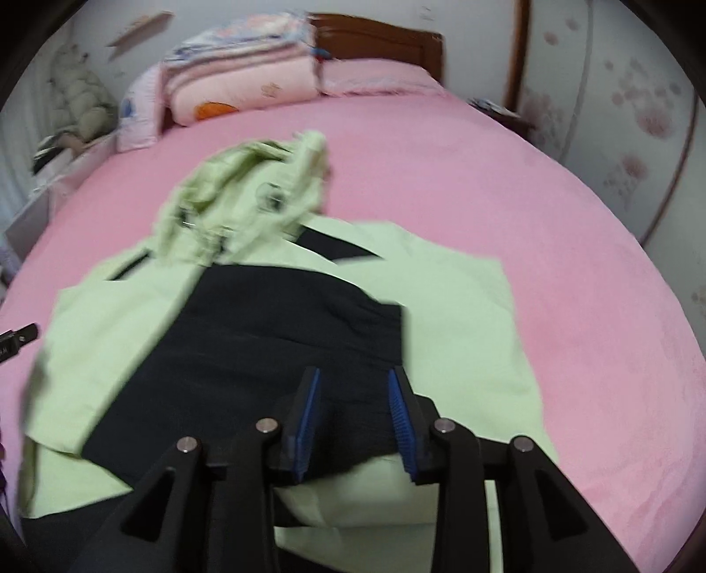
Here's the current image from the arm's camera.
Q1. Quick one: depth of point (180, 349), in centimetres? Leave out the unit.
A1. 18.0

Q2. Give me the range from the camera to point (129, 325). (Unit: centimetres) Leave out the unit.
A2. 20.6

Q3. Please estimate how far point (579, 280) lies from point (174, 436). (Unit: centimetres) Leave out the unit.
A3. 45.0

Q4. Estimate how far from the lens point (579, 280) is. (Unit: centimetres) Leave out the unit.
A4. 26.3

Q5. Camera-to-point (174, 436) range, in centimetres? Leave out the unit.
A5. 13.9

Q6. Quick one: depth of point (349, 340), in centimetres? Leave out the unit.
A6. 19.1

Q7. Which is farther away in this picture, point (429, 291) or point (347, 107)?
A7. point (347, 107)

